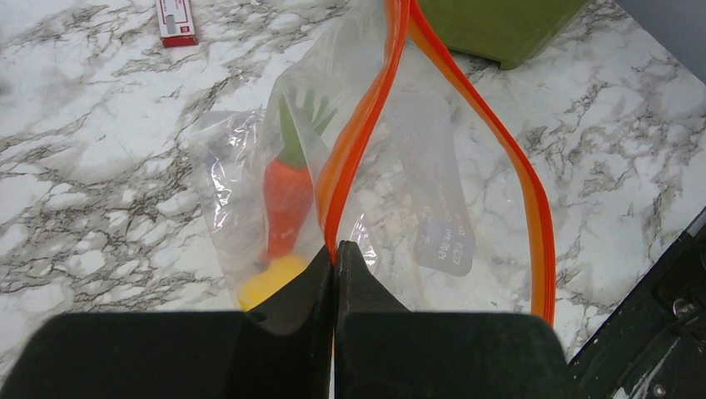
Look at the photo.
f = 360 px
When the surface at [667, 87] and the surface at [244, 33] are compared by distance to the camera, the closer is the surface at [244, 33].
Relative to the camera, the surface at [85, 292] sits at a depth of 0.318m.
In this image, the depth of the surface at [458, 35] is roughly 0.438m.
Measured point to point, the surface at [151, 125] and the surface at [244, 33] are 0.160m apart.
The estimated depth of the surface at [151, 125] from the camera is 0.381m.
